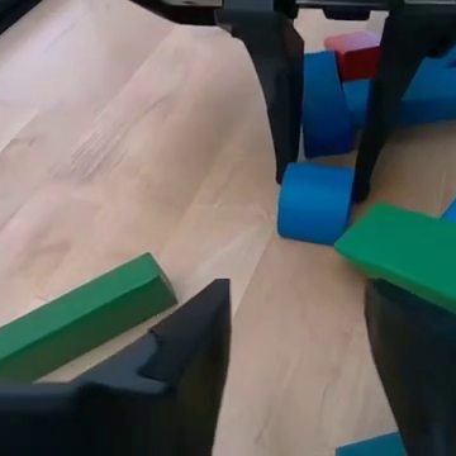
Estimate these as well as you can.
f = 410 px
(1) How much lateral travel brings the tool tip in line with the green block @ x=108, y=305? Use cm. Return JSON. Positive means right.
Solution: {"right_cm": -6.7}
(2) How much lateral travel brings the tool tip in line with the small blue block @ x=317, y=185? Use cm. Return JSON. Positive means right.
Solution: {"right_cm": 1.6}
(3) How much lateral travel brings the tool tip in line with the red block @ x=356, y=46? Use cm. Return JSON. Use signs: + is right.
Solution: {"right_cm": 4.4}
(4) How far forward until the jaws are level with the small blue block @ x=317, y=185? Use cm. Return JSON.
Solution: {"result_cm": 7.9}
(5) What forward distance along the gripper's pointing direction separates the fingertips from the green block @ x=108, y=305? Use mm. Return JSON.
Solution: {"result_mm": 41}
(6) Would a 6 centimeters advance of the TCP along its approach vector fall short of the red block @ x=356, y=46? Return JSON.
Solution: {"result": true}
